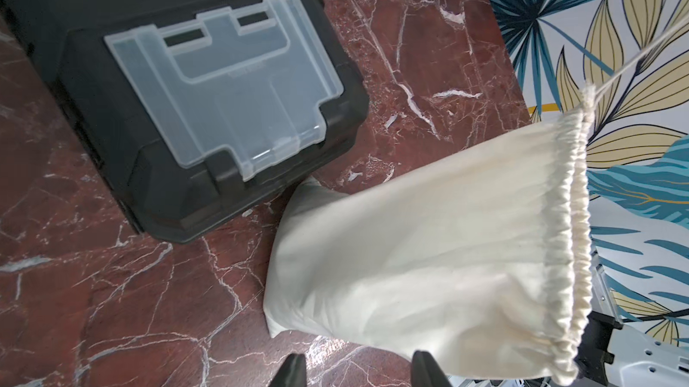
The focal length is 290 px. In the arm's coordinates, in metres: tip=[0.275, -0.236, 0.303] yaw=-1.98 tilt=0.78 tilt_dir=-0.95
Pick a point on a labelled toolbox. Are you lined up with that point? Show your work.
Labelled toolbox: at (201, 77)
Going straight down, the gripper lands at: (249, 287)
Gap right in the picture ≈ -0.060 m
Gap up in the picture ≈ 0.140 m
Picture right, in the arm's axes = (cos(yaw), sin(yaw)) = (cos(-1.98), sin(-1.98)) = (-0.398, -0.917)
Picture up, in the arm's axes = (-sin(yaw), cos(yaw)) = (0.917, -0.398)
Move = gap right × picture right + gap up × picture up = -0.060 × (-0.398, -0.917) + 0.140 × (0.917, -0.398) = (0.152, -0.001) m
Goal = tip + move = (0.275, -0.236) + (0.152, -0.001) = (0.427, -0.237) m
Distance to move = √(0.152² + (-0.001)²) = 0.152 m
Lined up (within 0.02 m)? 0.152 ≥ 0.02, so no
